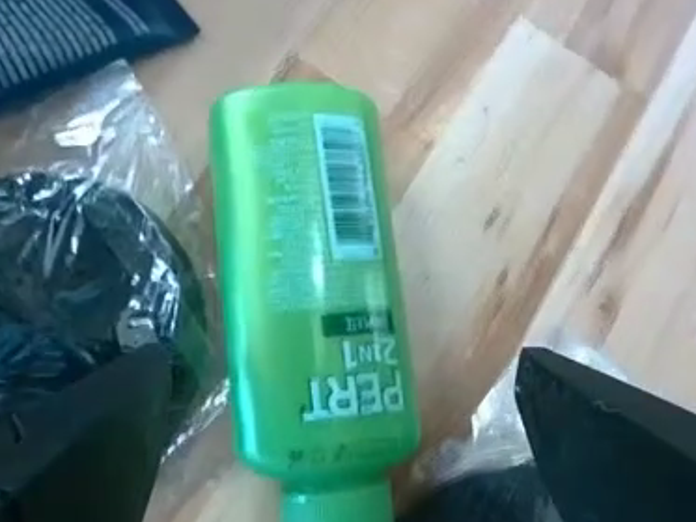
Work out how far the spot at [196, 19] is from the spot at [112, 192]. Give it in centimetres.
5.2 cm
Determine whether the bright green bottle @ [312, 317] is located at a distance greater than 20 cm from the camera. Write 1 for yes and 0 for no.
0
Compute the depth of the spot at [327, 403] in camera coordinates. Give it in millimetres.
112 mm
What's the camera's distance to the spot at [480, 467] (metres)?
0.138 m
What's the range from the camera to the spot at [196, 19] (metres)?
0.150 m
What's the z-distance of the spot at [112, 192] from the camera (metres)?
0.130 m
